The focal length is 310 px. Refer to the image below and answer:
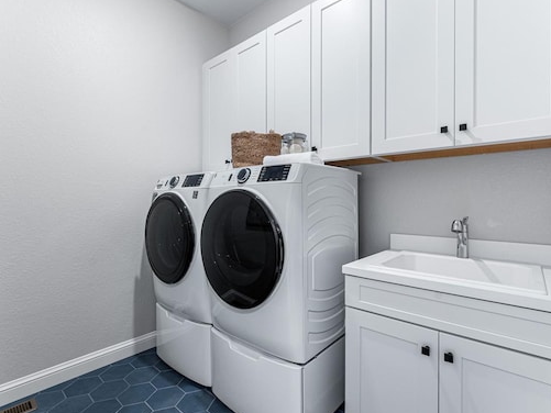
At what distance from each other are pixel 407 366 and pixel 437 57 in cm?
135

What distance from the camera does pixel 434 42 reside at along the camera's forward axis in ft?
4.52

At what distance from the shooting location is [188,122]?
2.71 metres

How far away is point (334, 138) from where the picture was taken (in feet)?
5.88

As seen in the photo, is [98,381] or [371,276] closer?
[371,276]

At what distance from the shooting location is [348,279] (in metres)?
1.44

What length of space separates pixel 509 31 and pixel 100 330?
2.84 meters

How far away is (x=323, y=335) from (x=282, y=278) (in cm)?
41

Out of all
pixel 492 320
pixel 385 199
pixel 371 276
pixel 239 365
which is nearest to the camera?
pixel 492 320

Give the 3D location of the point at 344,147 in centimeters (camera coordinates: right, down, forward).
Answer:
(40, -33, 174)

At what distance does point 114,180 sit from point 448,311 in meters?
2.21

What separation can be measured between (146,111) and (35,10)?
814 millimetres

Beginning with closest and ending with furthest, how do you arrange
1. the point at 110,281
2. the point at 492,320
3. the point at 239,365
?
the point at 492,320 < the point at 239,365 < the point at 110,281

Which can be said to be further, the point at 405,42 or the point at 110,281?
the point at 110,281

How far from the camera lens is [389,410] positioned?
130 cm

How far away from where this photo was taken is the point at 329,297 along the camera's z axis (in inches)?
62.9

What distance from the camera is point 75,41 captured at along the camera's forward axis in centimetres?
210

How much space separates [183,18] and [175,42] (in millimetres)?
244

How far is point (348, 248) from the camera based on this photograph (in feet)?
5.80

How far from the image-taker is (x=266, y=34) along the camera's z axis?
216cm

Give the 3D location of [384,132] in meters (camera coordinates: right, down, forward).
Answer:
(0.56, -0.38, 1.57)

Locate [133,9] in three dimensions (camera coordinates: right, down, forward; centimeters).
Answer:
(-105, -147, 236)

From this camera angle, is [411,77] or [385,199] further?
[385,199]
